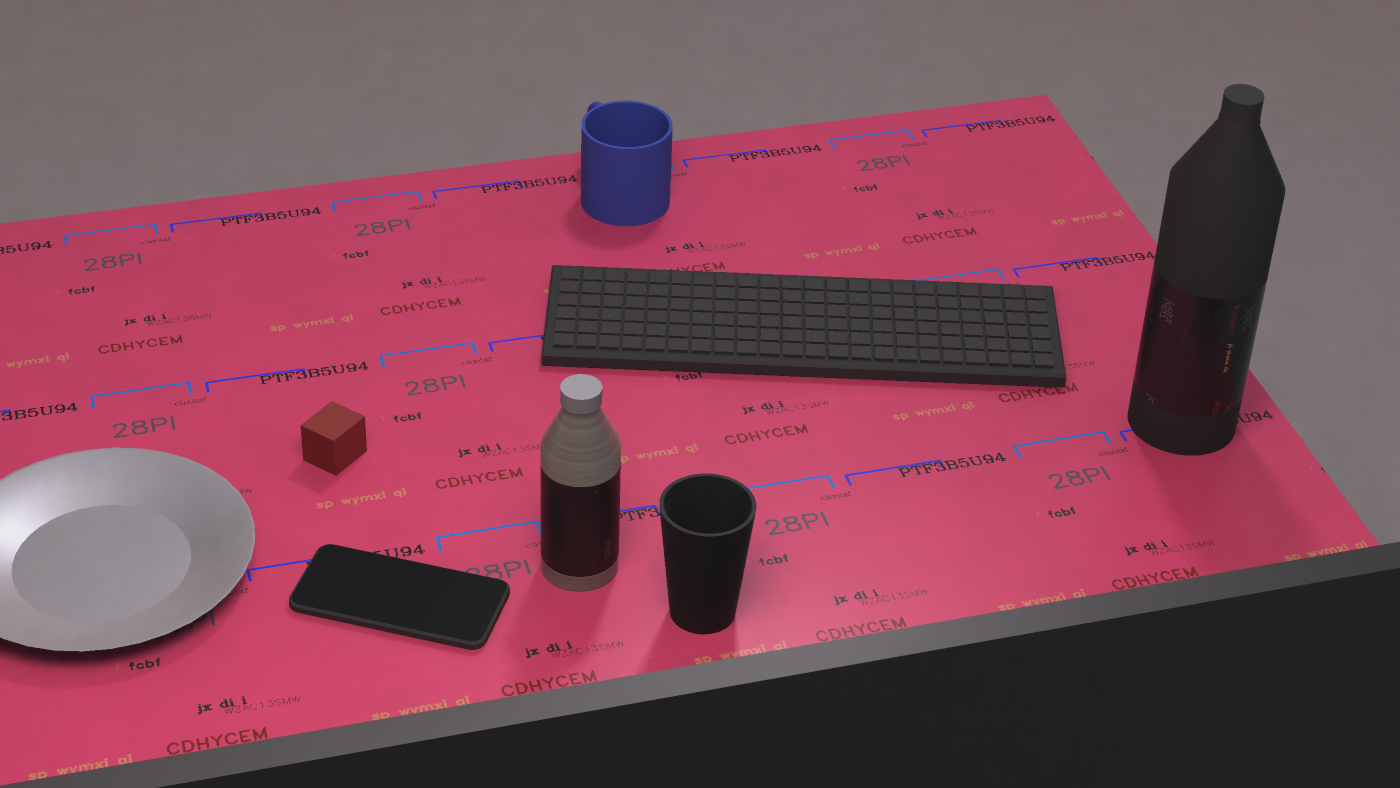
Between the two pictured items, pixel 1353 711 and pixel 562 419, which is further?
pixel 562 419

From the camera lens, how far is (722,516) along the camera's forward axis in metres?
1.88

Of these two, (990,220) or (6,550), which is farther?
(990,220)

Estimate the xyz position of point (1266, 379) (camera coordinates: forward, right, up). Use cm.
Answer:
(369.9, 81.3, 2.1)

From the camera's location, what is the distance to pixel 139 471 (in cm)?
198.7

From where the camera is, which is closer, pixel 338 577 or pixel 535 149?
pixel 338 577

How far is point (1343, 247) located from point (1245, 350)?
203.9cm

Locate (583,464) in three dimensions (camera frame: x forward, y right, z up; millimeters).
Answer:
(1845, -83, -50)

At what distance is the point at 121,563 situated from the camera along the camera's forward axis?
6.294 ft

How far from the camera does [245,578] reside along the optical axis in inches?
75.44

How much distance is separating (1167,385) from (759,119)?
7.318ft

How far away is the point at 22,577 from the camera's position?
1902 millimetres

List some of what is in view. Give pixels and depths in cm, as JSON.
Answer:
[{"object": "plate", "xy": [116, 547], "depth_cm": 193.2}, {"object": "block", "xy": [333, 438], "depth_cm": 199.4}]

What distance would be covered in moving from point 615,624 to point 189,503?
346mm

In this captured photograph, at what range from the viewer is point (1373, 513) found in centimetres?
347.1

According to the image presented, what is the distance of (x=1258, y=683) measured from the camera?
1.46 meters

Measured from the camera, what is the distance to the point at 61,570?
191.0 centimetres

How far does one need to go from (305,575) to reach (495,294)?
39.3 cm
